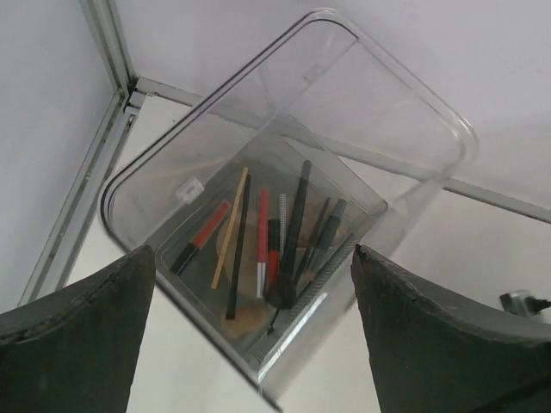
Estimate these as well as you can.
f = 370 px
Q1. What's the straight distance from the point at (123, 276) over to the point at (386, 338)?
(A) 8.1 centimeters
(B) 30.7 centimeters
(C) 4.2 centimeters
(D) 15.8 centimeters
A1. A

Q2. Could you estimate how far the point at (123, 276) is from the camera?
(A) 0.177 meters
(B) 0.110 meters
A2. B

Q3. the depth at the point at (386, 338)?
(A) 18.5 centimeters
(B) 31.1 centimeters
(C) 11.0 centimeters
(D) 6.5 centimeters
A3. C

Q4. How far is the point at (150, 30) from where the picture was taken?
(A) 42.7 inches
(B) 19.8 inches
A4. B

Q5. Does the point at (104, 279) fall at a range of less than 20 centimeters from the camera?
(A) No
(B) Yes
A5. B

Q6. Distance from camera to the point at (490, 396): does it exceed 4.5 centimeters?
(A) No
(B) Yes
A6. B

